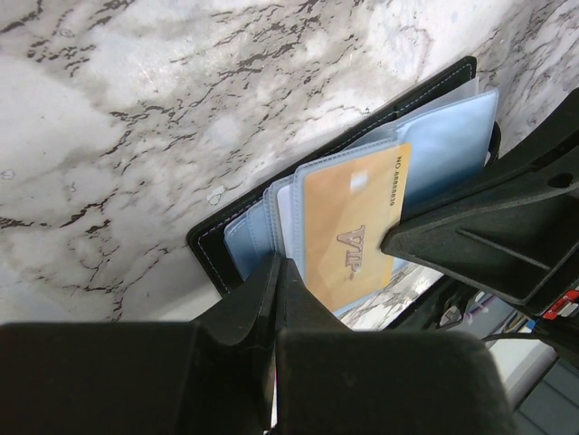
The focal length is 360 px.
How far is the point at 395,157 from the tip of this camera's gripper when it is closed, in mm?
68

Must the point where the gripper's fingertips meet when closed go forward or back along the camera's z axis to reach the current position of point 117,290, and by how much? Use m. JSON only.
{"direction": "back", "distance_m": 0.032}

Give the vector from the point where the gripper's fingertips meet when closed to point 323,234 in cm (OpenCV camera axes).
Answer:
(2.0, -1.3, 0.3)

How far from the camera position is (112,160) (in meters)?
0.10

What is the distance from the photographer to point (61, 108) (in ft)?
0.27

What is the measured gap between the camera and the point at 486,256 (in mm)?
182

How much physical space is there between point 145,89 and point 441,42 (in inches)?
5.00

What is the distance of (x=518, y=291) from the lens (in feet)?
0.59

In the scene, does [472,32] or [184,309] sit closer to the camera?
[184,309]

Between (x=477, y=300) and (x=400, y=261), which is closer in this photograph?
(x=400, y=261)

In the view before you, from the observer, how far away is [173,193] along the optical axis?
112mm

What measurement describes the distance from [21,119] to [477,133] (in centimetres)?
17.7

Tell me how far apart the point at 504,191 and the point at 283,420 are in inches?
6.66

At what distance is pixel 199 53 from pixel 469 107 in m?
0.12

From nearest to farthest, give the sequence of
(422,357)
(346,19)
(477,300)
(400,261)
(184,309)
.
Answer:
1. (422,357)
2. (346,19)
3. (184,309)
4. (400,261)
5. (477,300)

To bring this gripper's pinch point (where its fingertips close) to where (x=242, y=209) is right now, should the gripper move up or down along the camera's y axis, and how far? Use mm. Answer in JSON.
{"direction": "up", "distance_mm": 23}

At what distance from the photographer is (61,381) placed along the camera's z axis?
30 millimetres

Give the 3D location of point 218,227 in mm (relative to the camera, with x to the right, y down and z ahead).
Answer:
(-26, 2, 128)

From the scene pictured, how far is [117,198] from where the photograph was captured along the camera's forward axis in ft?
0.33

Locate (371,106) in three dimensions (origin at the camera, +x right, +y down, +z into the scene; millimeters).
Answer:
(33, -48, 147)

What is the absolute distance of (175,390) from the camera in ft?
0.11

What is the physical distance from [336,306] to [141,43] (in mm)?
149

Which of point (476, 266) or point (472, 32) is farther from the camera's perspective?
point (476, 266)

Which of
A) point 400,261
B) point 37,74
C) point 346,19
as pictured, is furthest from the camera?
point 400,261

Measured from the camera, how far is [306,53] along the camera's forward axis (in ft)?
0.38

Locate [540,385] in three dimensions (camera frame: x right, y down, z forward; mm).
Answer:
(1409, 926, 1986)
